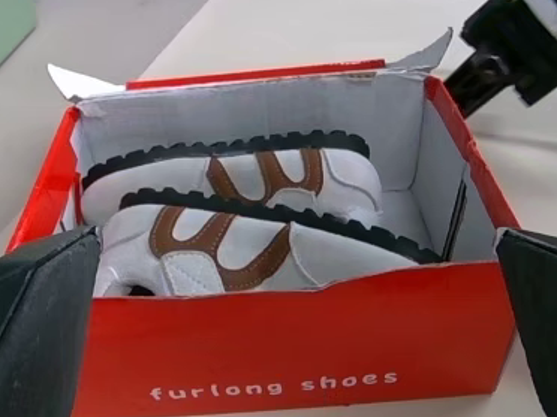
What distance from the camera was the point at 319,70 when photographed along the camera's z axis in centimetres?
32.9

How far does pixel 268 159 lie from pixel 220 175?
0.025m

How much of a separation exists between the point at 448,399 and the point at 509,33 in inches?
8.52

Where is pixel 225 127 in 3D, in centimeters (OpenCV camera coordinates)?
(-2.9, -4.4, 31.7)

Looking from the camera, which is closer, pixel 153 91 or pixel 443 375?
pixel 443 375

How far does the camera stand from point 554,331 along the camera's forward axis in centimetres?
8.6

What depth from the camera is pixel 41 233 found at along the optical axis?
0.810 ft

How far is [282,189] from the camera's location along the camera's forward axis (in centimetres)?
28.6

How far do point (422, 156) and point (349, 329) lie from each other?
0.460ft

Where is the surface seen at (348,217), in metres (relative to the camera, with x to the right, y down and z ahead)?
(0.032, 0.004, 0.278)

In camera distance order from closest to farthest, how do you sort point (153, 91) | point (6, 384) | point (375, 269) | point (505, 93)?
point (6, 384)
point (375, 269)
point (153, 91)
point (505, 93)

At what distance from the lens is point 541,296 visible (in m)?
0.090

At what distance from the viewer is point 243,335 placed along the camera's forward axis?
211mm

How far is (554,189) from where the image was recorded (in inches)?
13.89

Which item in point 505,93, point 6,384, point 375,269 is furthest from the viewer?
point 505,93

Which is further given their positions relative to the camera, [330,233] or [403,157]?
[403,157]

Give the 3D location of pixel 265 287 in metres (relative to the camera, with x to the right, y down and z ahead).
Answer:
(-0.005, 0.031, 0.231)

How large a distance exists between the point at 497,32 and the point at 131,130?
0.220 m

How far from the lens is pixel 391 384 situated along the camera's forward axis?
9.43 inches

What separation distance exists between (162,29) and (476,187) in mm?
426

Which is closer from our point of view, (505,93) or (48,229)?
(48,229)

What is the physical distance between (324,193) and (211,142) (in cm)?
7.5

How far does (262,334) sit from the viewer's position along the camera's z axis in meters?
0.211
